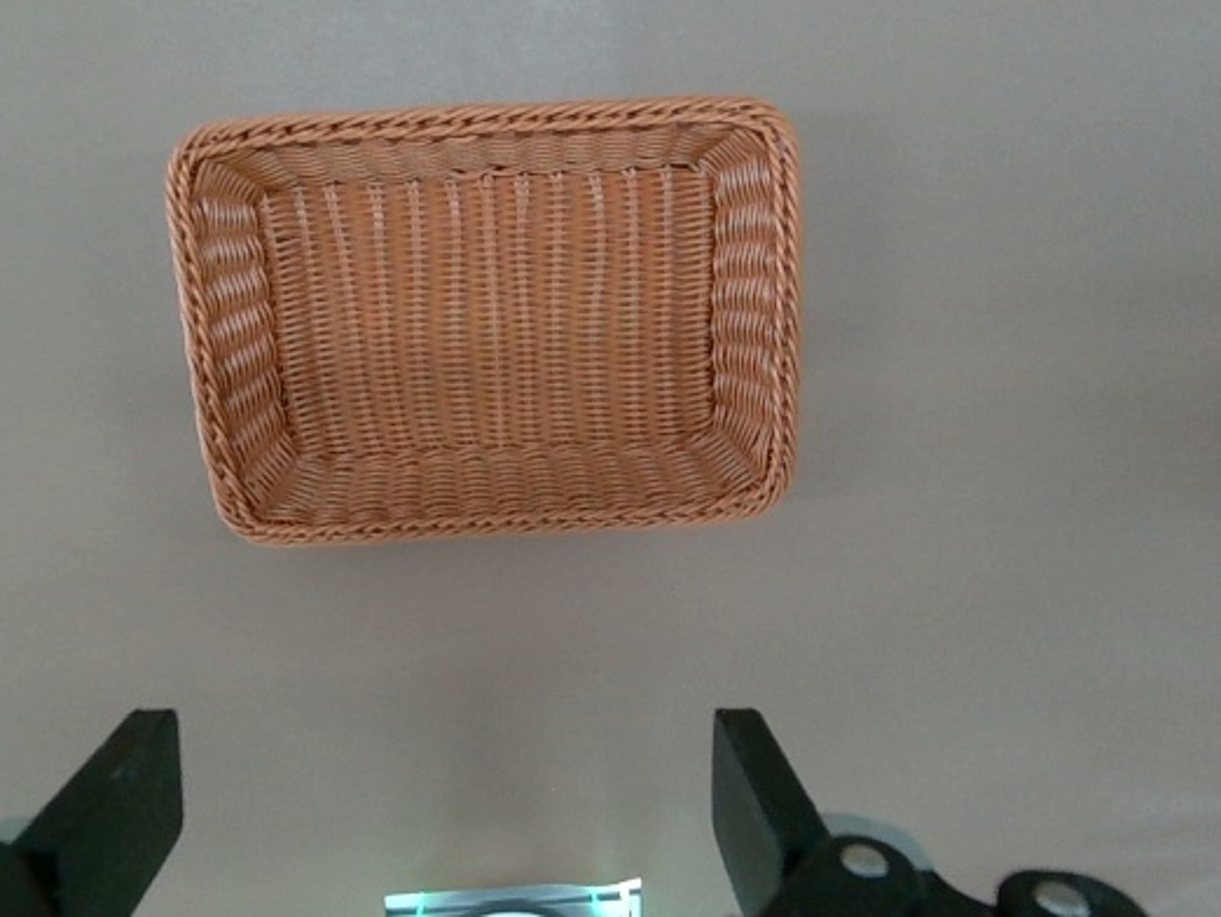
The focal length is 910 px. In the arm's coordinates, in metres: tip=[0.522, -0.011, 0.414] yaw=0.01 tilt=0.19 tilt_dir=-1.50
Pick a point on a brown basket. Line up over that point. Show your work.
Brown basket: pixel (468, 319)
Spot straight below the gripper: (479, 301)
Gap right in the picture ≈ -0.007 m
Gap up in the picture ≈ -0.011 m
Picture right, in the arm's axes = (cos(yaw), sin(yaw)) = (cos(0.01), sin(0.01)) = (1.000, 0.010)
Picture up, in the arm's axes = (-sin(yaw), cos(yaw)) = (-0.010, 1.000)
Move = gap right × picture right + gap up × picture up = -0.007 × (1.000, 0.010) + (-0.011) × (-0.010, 1.000) = (-0.007, -0.011) m
Target = tip + move = (0.522, -0.011) + (-0.007, -0.011) = (0.515, -0.022) m
Distance to move = √((-0.007)² + (-0.011)²) = 0.013 m
Lined up before moving (within 0.02 m)? 0.013 < 0.02, so yes
